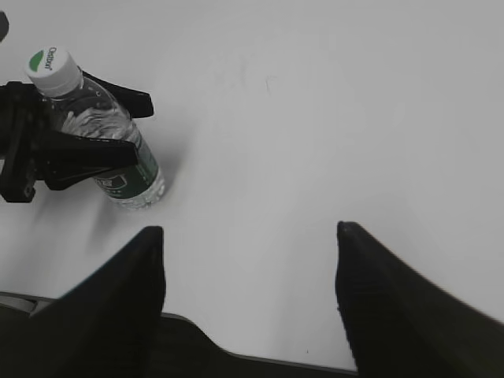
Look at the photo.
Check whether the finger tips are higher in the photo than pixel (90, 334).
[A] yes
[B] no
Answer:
[A] yes
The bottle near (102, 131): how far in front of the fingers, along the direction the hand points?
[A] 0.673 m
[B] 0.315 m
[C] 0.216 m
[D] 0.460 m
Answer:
[C] 0.216 m
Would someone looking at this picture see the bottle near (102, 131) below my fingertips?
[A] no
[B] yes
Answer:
[A] no
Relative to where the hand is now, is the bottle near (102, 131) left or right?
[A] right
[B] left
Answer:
[B] left
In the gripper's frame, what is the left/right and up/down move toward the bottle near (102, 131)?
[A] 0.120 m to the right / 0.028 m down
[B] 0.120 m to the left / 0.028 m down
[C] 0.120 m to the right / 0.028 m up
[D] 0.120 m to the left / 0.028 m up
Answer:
[B] 0.120 m to the left / 0.028 m down
